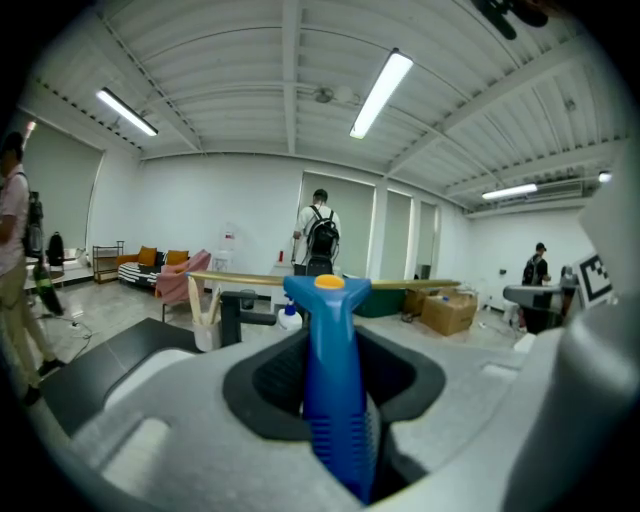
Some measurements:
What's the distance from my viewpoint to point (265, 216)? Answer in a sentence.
Point (265, 216) is at a depth of 248.9 cm.
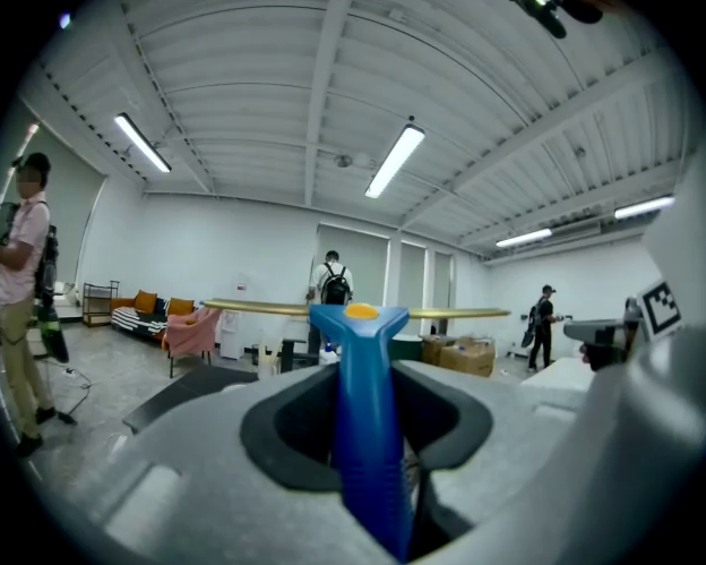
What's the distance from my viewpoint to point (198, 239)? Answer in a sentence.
Point (198, 239) is at a depth of 238.4 cm.
